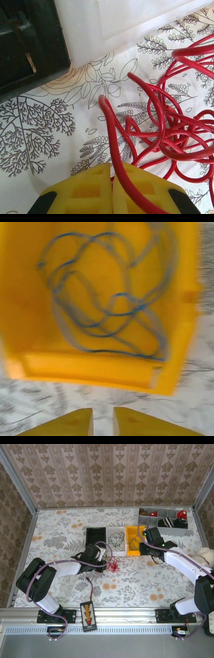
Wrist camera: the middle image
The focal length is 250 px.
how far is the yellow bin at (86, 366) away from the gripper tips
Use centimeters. 7.4
